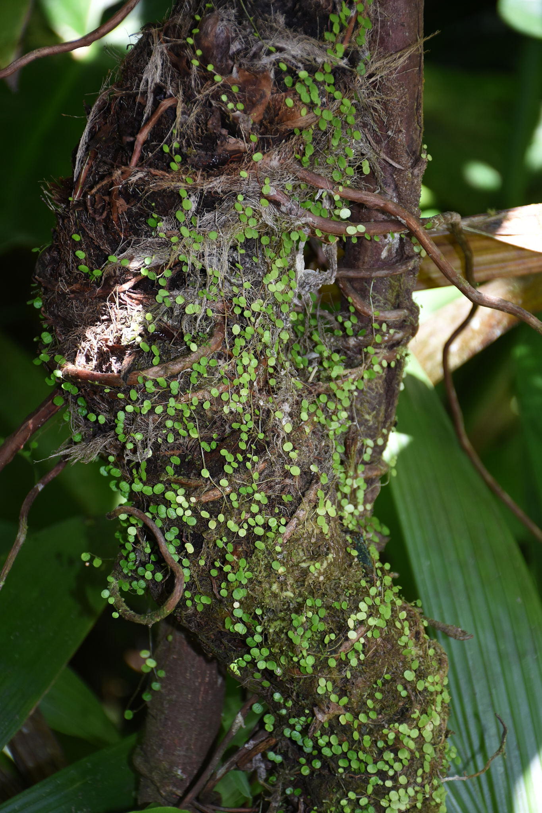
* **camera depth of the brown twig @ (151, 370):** 43.1 centimetres
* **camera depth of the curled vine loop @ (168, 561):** 44.4 centimetres
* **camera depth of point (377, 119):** 46.4 centimetres
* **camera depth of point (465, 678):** 62.8 centimetres
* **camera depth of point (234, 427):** 45.4 centimetres
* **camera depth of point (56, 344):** 46.8 centimetres
